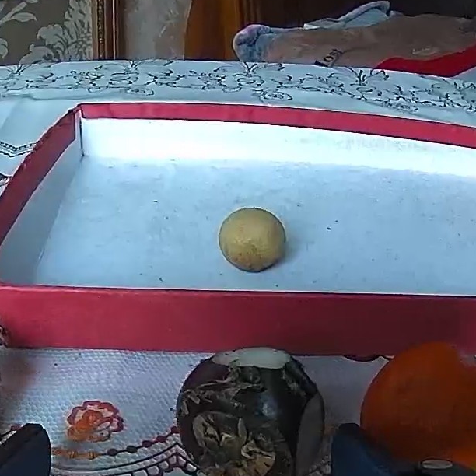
Taking min over x of the image's centre point and the shallow red cardboard tray near (31, 315), which would be picked, the centre or the object?
[A] the centre
[B] the object

B

Is the left half of the image free of the part of the shallow red cardboard tray near (31, 315)?
[A] yes
[B] no

B

